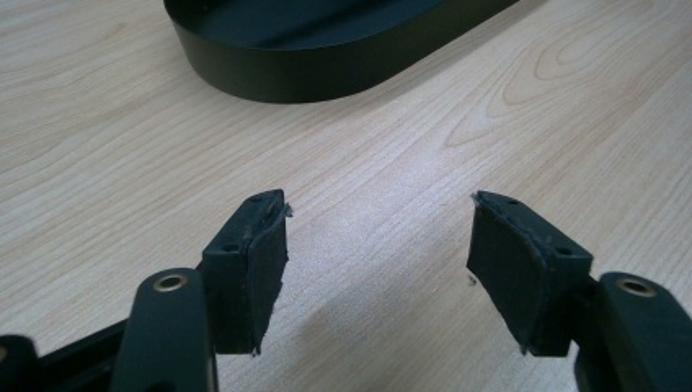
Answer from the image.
Next, the distance between the spot at pixel (177, 329) and the tray @ (327, 56). Answer in cm. Answer: 14.3
What's the distance between the spot at pixel (299, 260) and the spot at pixel (43, 258)? Answer in cm. Answer: 10.1
quick check: the spot at pixel (299, 35) or the spot at pixel (43, 258) closer to cam? Answer: spot at pixel (43, 258)
How far back from the lens is the spot at pixel (177, 329)? Answer in cm. Answer: 5.6
Tell me how far into the scene the tray @ (327, 56) sits, measured from the camera. Answer in cm. Answer: 16.7
